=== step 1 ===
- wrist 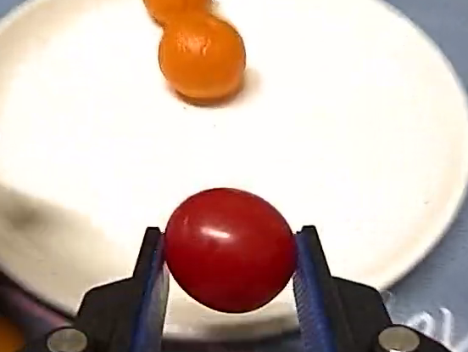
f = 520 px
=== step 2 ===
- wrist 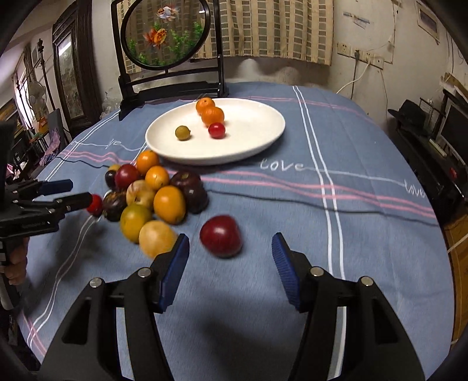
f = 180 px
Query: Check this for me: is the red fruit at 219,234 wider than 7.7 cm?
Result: No.
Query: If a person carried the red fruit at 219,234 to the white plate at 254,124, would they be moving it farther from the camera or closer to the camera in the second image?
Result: Farther.
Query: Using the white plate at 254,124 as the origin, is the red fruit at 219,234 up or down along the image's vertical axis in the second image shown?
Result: Down.
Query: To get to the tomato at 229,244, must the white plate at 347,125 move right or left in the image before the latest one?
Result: Left.
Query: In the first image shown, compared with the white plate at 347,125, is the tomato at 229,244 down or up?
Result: Down.
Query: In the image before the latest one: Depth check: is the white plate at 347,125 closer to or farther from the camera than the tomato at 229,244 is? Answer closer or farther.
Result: Farther.
